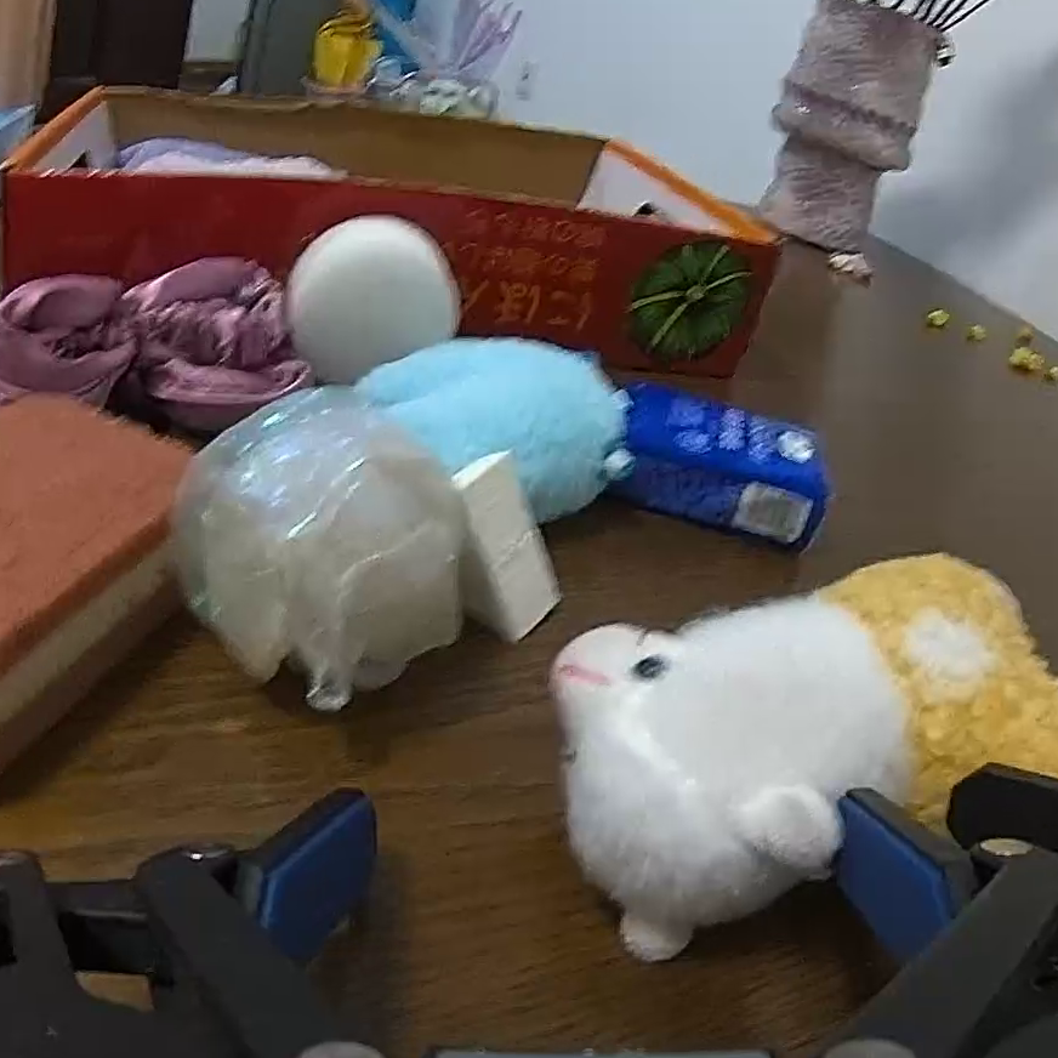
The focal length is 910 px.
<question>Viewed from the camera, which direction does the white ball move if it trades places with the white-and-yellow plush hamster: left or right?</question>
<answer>right</answer>
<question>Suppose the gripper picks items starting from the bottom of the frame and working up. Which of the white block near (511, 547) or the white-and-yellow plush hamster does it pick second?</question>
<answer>the white block</answer>
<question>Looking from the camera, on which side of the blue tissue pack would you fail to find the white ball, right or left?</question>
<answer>right</answer>
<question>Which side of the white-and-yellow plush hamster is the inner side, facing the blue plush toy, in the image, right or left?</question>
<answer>left</answer>
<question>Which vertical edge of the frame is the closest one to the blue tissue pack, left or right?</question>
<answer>right</answer>
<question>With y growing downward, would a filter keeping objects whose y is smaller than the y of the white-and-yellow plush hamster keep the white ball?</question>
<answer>yes</answer>
